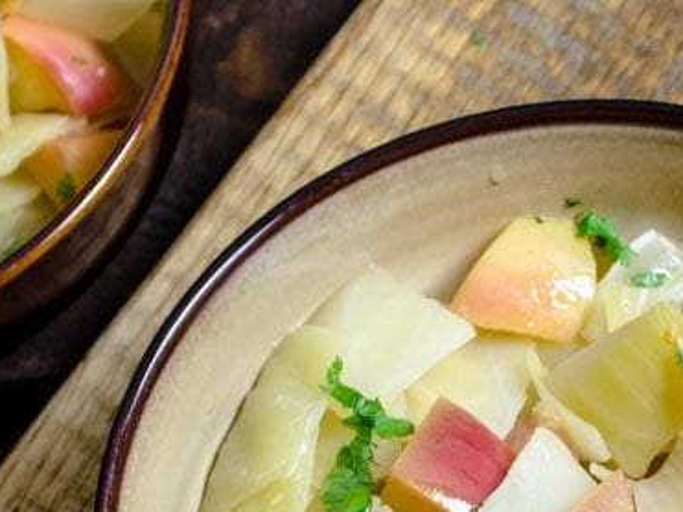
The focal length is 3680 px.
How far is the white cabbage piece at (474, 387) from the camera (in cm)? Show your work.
Edge pixels: (407, 390), (523, 411)
Real size ~ 2.4 cm
Apparent size = sqrt((523 - 407)**2 + (411 - 390)**2) = 118 px
Depth = focal length * real size / apparent size = 3680 * 2.4 / 118 = 74.8 cm
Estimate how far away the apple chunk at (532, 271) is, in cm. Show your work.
Edge pixels: (450, 300), (594, 300)
Real size ~ 3.0 cm
Apparent size = 594 - 450 = 144 px
Depth = focal length * real size / apparent size = 3680 * 3.0 / 144 = 76.7 cm
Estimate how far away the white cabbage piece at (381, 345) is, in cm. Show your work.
Edge pixels: (343, 381), (442, 303)
Real size ~ 2.5 cm
Apparent size = sqrt((442 - 343)**2 + (381 - 303)**2) = 126 px
Depth = focal length * real size / apparent size = 3680 * 2.5 / 126 = 73.0 cm
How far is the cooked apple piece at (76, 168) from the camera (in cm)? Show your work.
Edge pixels: (116, 130), (49, 200)
Real size ~ 2.2 cm
Apparent size = sqrt((116 - 49)**2 + (200 - 130)**2) = 97 px
Depth = focal length * real size / apparent size = 3680 * 2.2 / 97 = 83.5 cm
